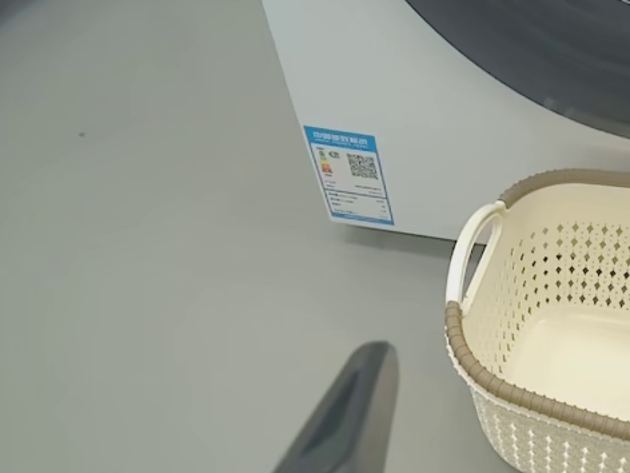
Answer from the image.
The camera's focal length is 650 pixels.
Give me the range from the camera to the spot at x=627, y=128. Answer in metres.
About 0.364 m.
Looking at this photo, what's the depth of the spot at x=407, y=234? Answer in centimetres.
About 67.1 cm.
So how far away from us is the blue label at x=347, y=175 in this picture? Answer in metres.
About 0.610 m.
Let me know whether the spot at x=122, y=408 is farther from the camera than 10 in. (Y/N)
Y.
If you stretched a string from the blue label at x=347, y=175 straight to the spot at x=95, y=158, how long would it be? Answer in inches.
About 14.0 in.
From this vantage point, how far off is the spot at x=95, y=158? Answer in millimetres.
About 843 mm.
